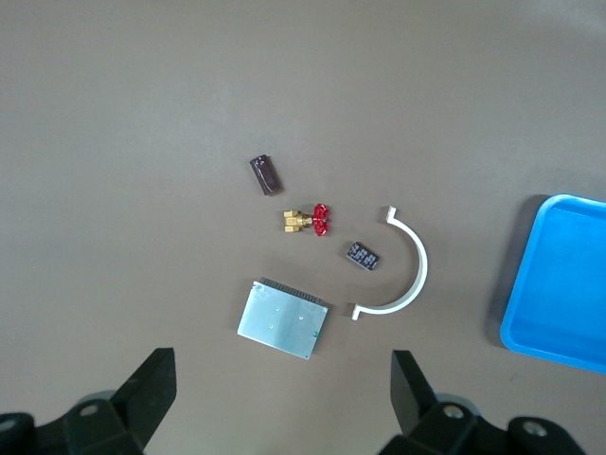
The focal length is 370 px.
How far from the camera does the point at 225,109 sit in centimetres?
60.8

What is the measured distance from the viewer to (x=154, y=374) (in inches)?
5.12

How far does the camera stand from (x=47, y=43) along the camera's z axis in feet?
2.019

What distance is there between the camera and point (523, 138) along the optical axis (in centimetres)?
57.8

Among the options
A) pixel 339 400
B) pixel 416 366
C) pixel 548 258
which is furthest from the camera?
pixel 339 400

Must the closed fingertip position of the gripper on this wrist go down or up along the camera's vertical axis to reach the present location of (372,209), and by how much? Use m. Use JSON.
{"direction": "up", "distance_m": 0.099}

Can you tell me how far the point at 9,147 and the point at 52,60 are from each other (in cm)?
17.2

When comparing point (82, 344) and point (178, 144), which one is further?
point (82, 344)

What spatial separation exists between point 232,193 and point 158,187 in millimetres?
131

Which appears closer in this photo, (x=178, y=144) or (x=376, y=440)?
(x=178, y=144)

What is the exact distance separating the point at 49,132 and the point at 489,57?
0.742 metres

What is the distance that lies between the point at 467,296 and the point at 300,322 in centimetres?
28.4

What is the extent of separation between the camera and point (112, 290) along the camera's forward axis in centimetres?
66.6

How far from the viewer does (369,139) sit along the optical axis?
23.48 inches

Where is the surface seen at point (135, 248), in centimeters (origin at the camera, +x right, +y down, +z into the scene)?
(-30.3, 3.1, 65.2)

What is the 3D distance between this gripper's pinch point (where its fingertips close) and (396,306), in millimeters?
475

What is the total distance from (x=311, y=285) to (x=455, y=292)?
24.4 cm

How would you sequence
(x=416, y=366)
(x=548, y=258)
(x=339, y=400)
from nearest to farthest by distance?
(x=416, y=366) < (x=548, y=258) < (x=339, y=400)

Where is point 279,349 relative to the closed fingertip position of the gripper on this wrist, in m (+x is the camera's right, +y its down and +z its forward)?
(-0.037, 0.148, 0.491)

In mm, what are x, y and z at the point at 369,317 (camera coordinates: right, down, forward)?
(110, 148, 635)

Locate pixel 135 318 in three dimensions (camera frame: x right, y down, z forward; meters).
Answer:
(-0.312, 0.160, 0.670)

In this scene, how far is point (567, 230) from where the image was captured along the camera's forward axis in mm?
589

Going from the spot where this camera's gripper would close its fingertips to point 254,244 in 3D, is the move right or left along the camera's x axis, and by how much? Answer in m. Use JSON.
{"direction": "left", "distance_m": 0.079}

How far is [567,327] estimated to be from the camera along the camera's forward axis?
60.9 centimetres

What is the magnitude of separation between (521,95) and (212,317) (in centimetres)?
63.0

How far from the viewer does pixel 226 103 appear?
0.606m
